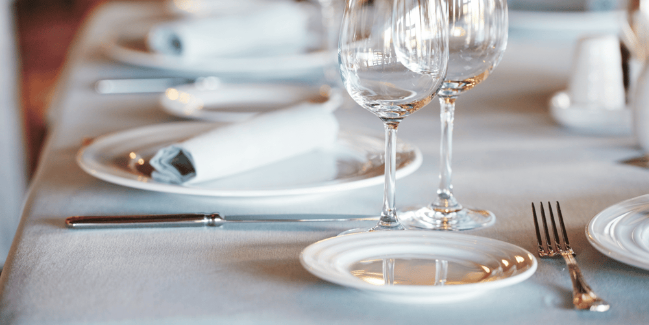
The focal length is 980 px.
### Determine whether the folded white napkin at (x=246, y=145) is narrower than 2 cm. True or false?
False

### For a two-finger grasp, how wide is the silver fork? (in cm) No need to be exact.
2 cm

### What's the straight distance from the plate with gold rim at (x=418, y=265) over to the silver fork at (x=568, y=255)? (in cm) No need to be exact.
11 cm

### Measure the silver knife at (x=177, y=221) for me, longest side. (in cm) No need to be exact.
23 cm

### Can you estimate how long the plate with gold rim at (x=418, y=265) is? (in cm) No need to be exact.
15 cm

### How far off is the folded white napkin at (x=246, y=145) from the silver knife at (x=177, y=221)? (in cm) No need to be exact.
14 cm

